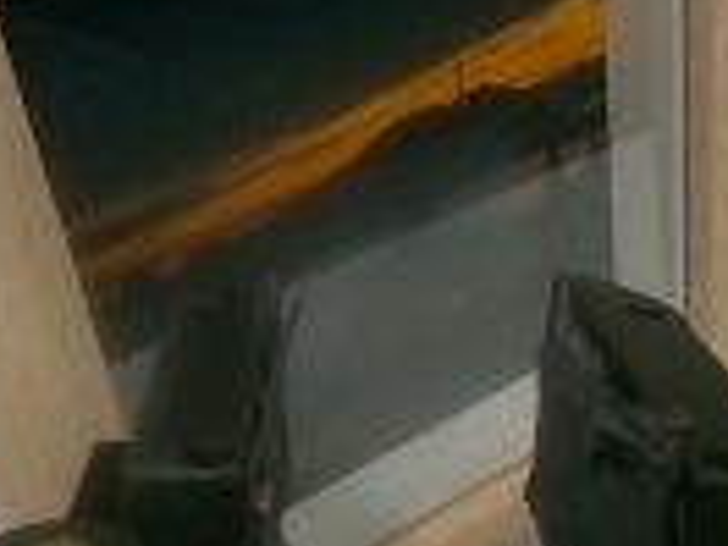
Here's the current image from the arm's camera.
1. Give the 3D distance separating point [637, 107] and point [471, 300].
3.7 cm
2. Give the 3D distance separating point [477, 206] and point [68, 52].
6.6 cm
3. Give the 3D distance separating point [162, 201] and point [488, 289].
5.6 cm
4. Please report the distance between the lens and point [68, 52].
12.4 cm
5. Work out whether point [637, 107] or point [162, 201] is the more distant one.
point [637, 107]
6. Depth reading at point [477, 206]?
16.9 cm
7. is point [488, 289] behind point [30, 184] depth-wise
yes
